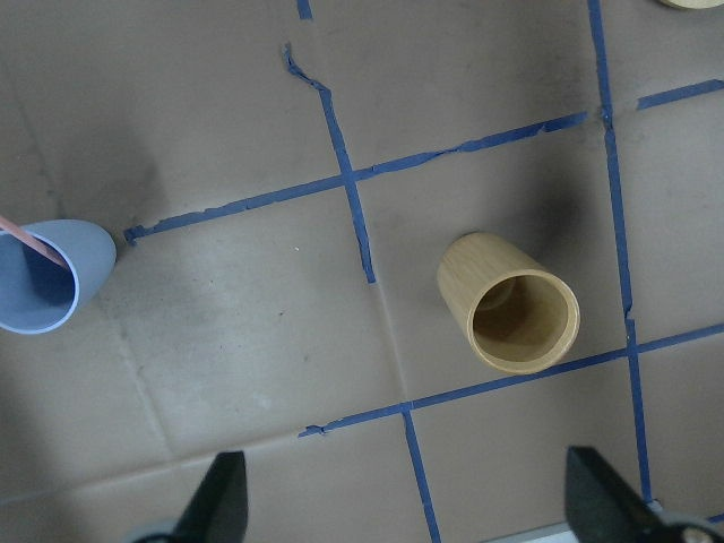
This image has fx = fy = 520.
Depth of the cup at (51, 277) from the viewer? Roughly is fine.
45 centimetres
Give the depth of the spot at pixel (606, 403) relative to the camera. Roughly is fine.
55 centimetres
Give me the depth of the spot at pixel (553, 404). Roughly is fine.
54 centimetres
quick q: the spot at pixel (358, 487) under 32 centimetres from the cam? (Y/N)
N
Which is the closer of the two, the spot at pixel (153, 41) or the spot at pixel (281, 446)?
The spot at pixel (153, 41)
Under 30 centimetres from the camera, the spot at pixel (494, 161)? (Y/N)
N
